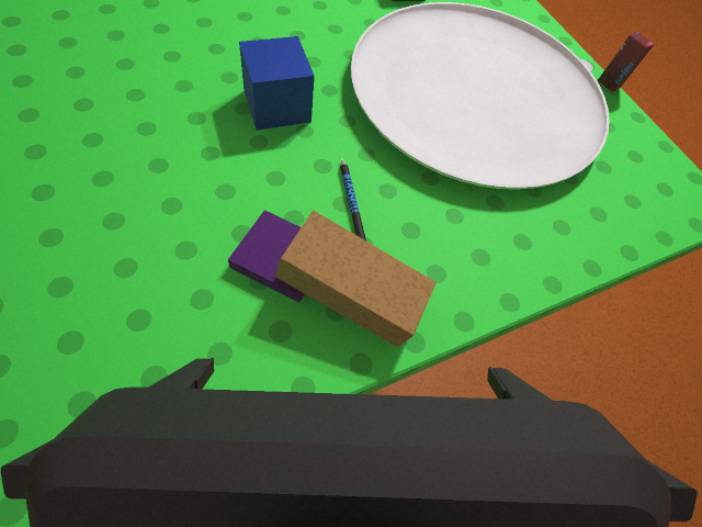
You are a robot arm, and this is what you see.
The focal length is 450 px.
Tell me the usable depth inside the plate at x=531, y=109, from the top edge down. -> 17 millimetres.
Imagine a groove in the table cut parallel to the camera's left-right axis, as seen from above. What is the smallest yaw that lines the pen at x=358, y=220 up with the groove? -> 79°.
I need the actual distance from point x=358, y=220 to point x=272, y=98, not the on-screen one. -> 132 millimetres.
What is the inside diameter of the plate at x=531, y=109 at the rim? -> 265 millimetres.
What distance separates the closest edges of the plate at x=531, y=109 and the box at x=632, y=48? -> 26 millimetres.
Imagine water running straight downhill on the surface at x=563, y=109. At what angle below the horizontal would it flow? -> 6°.
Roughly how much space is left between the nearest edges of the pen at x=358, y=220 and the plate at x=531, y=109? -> 42 millimetres.
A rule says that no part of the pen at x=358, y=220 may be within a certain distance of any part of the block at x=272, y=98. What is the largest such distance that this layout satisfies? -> 54 millimetres.
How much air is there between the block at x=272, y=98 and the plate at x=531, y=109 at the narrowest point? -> 46 millimetres.
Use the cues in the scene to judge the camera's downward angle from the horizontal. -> 60°.
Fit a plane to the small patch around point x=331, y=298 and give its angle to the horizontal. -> 90°.
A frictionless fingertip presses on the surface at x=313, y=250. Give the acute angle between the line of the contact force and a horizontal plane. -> 81°.
